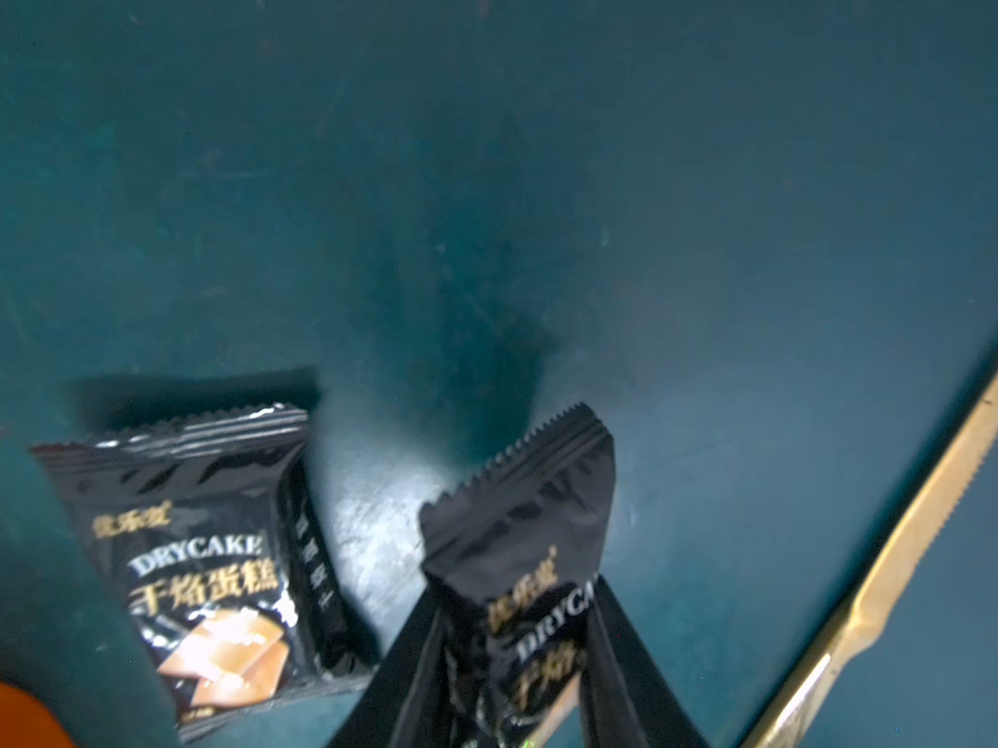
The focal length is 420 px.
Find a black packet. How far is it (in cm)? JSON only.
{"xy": [184, 500], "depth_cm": 9.2}
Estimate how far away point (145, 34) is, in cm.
8.2
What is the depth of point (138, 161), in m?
0.088
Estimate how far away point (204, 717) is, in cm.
11.1
